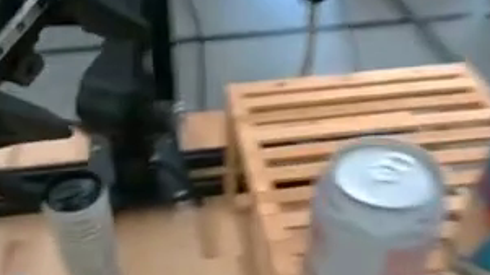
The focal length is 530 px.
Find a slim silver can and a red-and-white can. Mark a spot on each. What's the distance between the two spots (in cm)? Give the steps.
Slim silver can: pixel (85, 238), depth ≈ 46.5 cm
Red-and-white can: pixel (367, 243), depth ≈ 25.2 cm
Offset in the image plane ≈ 17.2 cm
Depth offset = 46.5 - 25.2 = 21.3 cm
Straight-line distance = √(offset in the image plane² + depth offset²) = √(17.2² + 21.3²) = 27.4 cm
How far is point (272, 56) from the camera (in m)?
2.465
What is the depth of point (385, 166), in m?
0.262
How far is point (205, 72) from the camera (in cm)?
239.9
